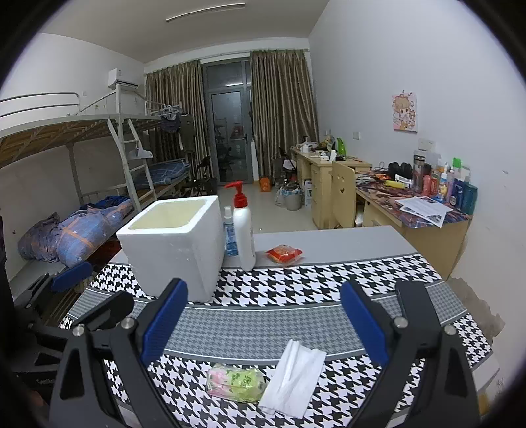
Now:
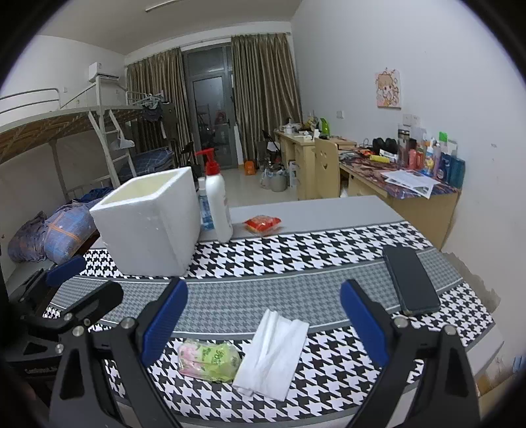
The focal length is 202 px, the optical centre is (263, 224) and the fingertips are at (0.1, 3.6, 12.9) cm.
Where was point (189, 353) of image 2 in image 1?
[219, 377]
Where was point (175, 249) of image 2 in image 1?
[203, 278]
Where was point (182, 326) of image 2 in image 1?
[210, 351]
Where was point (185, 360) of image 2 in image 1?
[214, 383]
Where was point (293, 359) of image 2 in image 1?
[312, 383]
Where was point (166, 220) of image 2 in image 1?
[197, 252]
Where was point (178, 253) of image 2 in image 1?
[206, 281]
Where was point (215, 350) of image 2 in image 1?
[244, 375]
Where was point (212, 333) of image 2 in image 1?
[238, 358]
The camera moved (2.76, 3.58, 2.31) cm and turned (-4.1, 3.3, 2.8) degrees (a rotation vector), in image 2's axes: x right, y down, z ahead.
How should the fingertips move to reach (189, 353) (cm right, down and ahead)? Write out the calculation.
In image 1: (219, 377)
Lens distortion: too large to triangulate
Depth by eye ≈ 19.6 cm
Right of the camera ≈ -9.0 cm
Down from the camera ≈ 15.6 cm
From the fingertips = (right, down, depth) - fingertips = (-9.0, 15.6, 19.6) - (0.1, 3.6, 12.9) = (-9.1, 12.0, 6.7) cm
Between the fingers? no
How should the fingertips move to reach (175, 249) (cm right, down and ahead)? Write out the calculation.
In image 1: (203, 278)
Lens distortion: too large to triangulate
Depth by eye ≈ 32.3 cm
Right of the camera ≈ -15.2 cm
Down from the camera ≈ 4.4 cm
From the fingertips = (right, down, depth) - fingertips = (-15.2, 4.4, 32.3) - (0.1, 3.6, 12.9) = (-15.3, 0.8, 19.4) cm
Between the fingers? no
